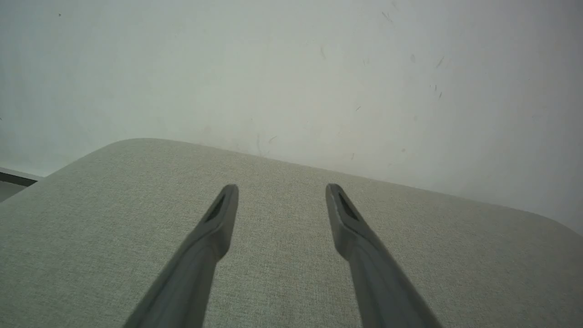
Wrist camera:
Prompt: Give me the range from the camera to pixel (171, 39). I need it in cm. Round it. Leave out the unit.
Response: 53

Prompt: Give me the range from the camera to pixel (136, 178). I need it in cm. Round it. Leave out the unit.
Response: 34

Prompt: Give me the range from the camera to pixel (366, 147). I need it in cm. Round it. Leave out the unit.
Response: 61

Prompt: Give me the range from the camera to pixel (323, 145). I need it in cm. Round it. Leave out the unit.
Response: 61

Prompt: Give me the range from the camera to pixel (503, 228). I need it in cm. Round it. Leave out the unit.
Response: 39

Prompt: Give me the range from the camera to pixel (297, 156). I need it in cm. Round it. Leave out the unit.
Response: 64

